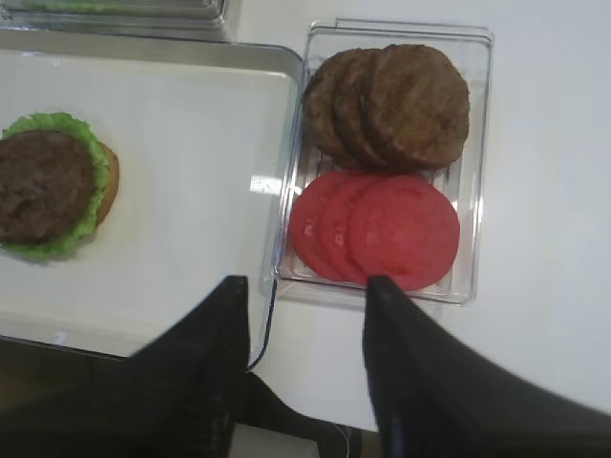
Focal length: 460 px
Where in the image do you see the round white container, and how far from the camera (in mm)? I don't see a round white container.
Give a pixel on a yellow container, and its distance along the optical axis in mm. No yellow container in view, so I can't say.
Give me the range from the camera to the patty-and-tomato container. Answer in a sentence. Measured from the camera, the patty-and-tomato container is 350 millimeters away.
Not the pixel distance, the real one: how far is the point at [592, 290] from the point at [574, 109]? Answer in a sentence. The segment joining the point at [592, 290] and the point at [574, 109] has a length of 136 millimeters.
